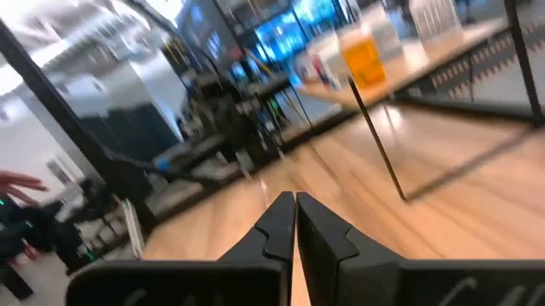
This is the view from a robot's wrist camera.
Looking through the camera, the orange bottle located at (x=363, y=58) is about 36.2 cm away.
Depth comparison of the surface at (x=319, y=210) and the surface at (x=190, y=127): the farther is the surface at (x=190, y=127).
The surface at (x=203, y=43) sits 116.0 cm from the camera.
The depth of the surface at (x=168, y=92) is 342.3 cm.
The surface at (x=21, y=161) sits 307.8 cm from the camera.
The surface at (x=331, y=206) is at a depth of 44.6 cm.
Seen from the camera, the surface at (x=58, y=59) lies at a depth of 309.3 cm.
